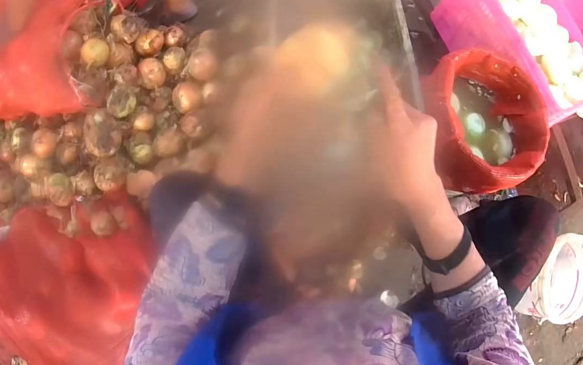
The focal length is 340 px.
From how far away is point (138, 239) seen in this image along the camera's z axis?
27.78 inches

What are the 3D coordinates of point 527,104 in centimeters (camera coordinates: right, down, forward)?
(57.4, -17.4, 65.3)

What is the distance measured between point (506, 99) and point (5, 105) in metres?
1.338

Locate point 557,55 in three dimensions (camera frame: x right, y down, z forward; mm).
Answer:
(715, -315, 638)

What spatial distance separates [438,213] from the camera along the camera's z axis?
1.227ft

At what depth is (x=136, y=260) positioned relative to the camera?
0.688 m

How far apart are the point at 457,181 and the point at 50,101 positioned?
1006 millimetres

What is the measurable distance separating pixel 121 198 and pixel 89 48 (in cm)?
39.8

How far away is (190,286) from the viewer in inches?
14.78

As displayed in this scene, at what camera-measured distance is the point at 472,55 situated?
630mm

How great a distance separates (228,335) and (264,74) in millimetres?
666

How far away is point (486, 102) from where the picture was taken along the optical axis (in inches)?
28.67

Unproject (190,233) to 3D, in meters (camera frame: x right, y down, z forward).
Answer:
(-0.121, 0.062, 0.389)

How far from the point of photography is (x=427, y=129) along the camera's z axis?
0.365 metres

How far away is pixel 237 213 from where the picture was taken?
1.366 ft

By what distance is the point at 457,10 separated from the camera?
80.0 centimetres
